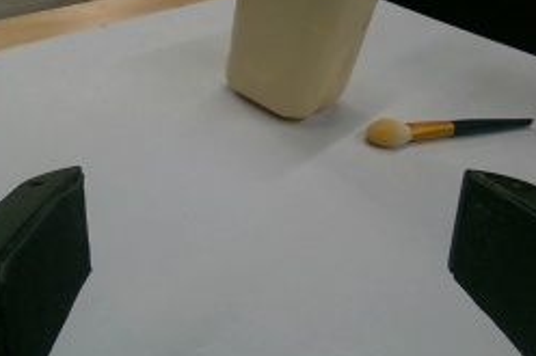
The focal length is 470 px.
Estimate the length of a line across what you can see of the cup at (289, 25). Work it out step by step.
Physical size ≈ 9.7 cm
Edges: (236, 7), (358, 49)
Apparent size = √((358 - 236)² + (49 - 7)²) = 129 px
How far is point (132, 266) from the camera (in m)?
0.240
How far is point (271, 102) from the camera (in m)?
0.359
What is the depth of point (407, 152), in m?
0.362
